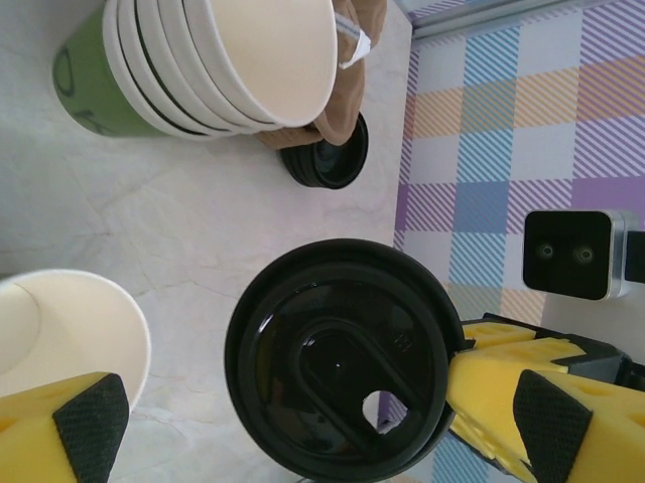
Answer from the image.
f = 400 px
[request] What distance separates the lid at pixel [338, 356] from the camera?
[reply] Roughly 139 mm from the viewpoint.
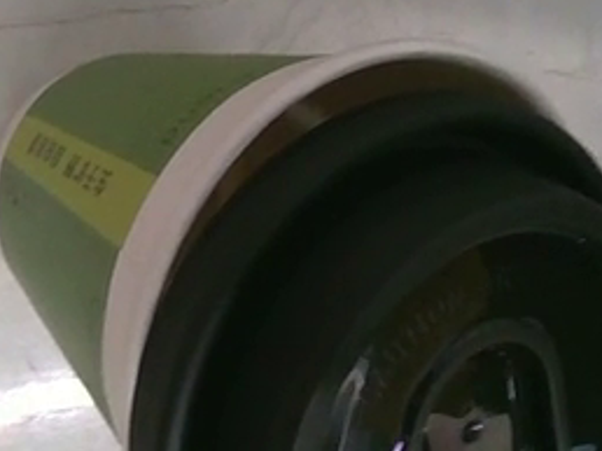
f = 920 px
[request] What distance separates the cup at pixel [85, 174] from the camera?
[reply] Roughly 149 mm from the viewpoint.
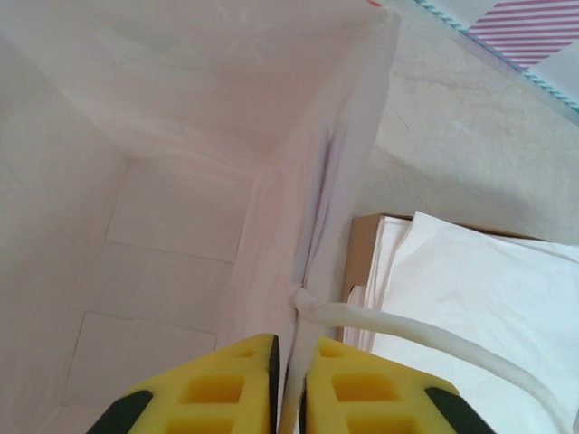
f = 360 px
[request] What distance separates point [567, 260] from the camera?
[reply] Roughly 318 mm from the viewpoint.
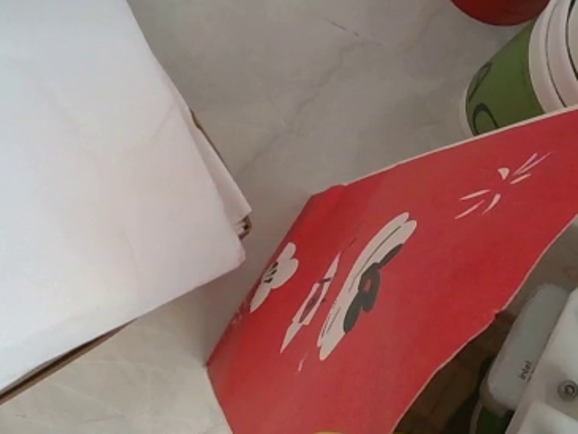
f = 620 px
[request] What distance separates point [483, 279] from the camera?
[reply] Roughly 91 mm from the viewpoint.
